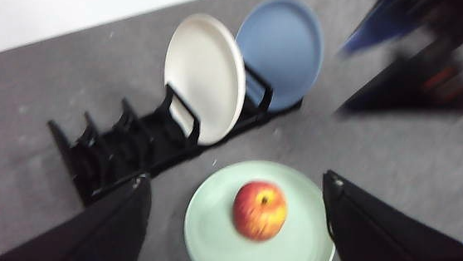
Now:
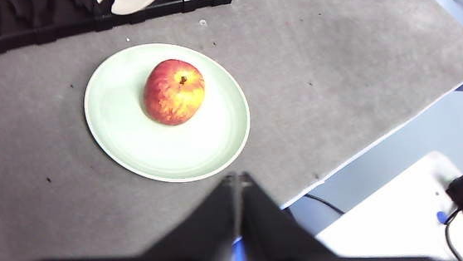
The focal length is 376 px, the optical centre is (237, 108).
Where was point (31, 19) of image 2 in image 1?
[138, 161]
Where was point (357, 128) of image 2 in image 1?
[454, 217]
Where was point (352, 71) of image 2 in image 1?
[437, 153]
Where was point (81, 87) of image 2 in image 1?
[181, 215]
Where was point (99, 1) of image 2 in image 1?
[188, 135]
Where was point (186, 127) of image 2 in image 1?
[274, 242]
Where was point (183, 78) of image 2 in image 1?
[265, 199]
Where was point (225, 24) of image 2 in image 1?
[298, 130]
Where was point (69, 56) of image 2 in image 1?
[169, 187]
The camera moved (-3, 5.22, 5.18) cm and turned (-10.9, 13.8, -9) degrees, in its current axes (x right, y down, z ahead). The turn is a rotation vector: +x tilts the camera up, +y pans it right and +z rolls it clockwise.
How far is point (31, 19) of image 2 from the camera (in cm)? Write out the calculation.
In image 1: (138, 161)
Lens distortion: small
Without the rotation = (138, 161) rotated by (10.9, -13.8, 9) degrees = (31, 65)
Parallax in y = 65 − 19 = 46 px
Pixels from centre = 65 − 108 = -43 px
Depth = (focal length × move down − pixels from centre × move ahead) / parallax = (376 × 5.22 − (-43) × 5.18) / 46 = (1962.72 − (-222.74)) / 46 = 2185.46 / 46 = 47.5 cm
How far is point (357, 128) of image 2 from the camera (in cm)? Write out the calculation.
In image 1: (454, 217)
Lens distortion: small
Without the rotation = (454, 217) rotated by (10.9, -13.8, 9) degrees = (329, 158)
Parallax in y = 158 − 128 = 30 px
Pixels from centre = 158 − 108 = 50 px
Depth = (focal length × move down − pixels from centre × move ahead) / parallax = (376 × 5.22 − 50 × 5.18) / 30 = (1962.72 − 259) / 30 = 1703.72 / 30 = 56.8 cm
